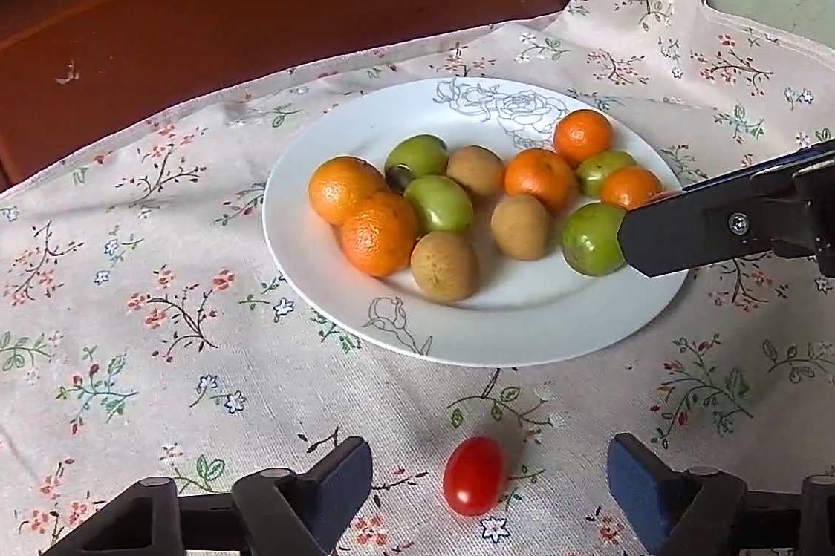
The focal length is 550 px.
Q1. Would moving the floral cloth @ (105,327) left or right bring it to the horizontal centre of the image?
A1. right

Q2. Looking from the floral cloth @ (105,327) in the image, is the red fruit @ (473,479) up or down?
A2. down

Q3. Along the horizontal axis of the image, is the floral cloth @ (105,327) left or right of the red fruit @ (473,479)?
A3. left

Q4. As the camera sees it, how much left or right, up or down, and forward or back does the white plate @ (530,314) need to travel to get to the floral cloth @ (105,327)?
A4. left by 7.4 inches, down by 0.2 inches and back by 0.5 inches

